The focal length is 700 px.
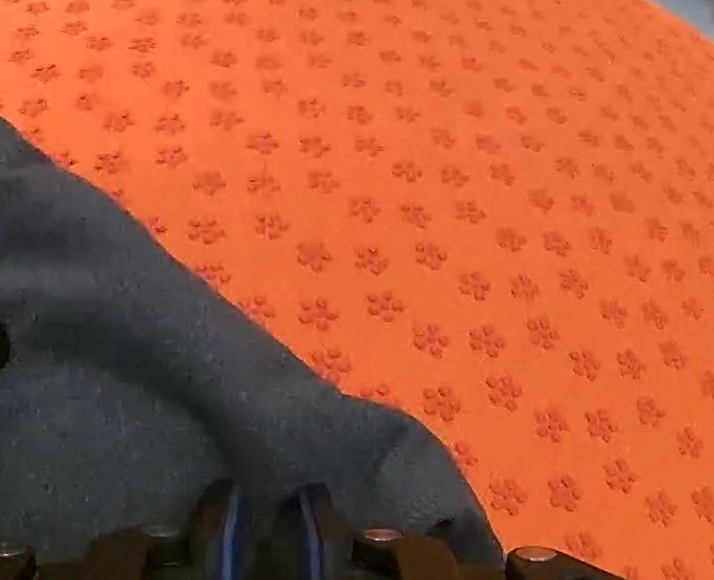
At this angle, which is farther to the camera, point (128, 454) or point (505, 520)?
point (505, 520)

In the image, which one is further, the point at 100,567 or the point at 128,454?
the point at 128,454

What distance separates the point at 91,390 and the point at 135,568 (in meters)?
0.09

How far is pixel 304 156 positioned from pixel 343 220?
3.1cm

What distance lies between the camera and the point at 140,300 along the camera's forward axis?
161 millimetres

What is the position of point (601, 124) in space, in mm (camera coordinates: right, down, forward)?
(109, -73, 297)

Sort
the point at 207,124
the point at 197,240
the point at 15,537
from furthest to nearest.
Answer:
the point at 207,124
the point at 197,240
the point at 15,537

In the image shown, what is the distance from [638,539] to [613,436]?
3.2cm

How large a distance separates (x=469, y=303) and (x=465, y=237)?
2.8 centimetres

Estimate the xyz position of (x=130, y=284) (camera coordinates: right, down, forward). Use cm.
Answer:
(-5.3, -0.2, 16.3)

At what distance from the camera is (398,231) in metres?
0.23

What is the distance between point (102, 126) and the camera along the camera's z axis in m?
0.23

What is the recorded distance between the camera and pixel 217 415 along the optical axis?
0.472ft

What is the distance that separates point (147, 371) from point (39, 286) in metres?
0.04

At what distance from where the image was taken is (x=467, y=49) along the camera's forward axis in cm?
30.9

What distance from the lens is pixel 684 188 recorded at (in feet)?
0.94

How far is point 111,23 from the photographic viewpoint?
269 mm

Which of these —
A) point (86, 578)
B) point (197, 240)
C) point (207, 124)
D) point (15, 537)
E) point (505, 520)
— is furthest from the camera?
point (207, 124)

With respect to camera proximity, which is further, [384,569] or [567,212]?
[567,212]

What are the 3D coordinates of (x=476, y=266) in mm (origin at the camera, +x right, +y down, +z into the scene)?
(38, -8, 228)

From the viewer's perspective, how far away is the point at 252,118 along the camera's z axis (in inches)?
9.75

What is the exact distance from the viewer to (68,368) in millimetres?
157

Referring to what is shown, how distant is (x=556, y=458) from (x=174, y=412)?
106 millimetres
